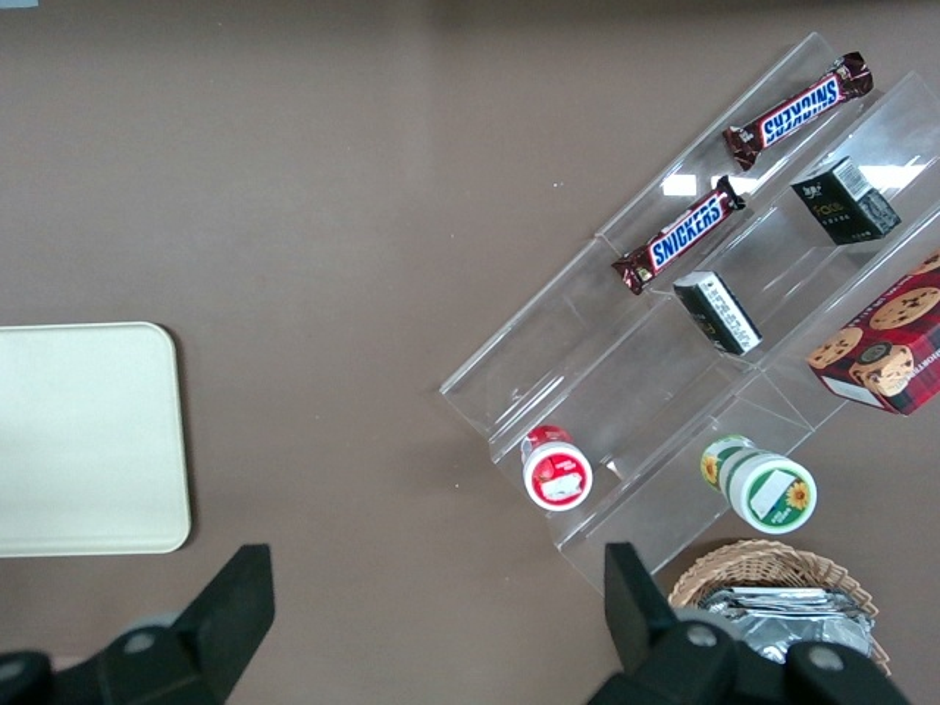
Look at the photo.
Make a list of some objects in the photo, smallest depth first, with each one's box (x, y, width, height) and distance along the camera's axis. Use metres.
1. white bottle red label: [521, 426, 71, 85], 0.427 m
2. small black box: [674, 272, 88, 83], 0.452 m
3. chocolate bar: [612, 176, 133, 118], 0.529 m
4. clear acrylic organizer: [441, 34, 499, 555], 0.616 m
5. wicker basket: [668, 540, 222, 136], 0.626 m

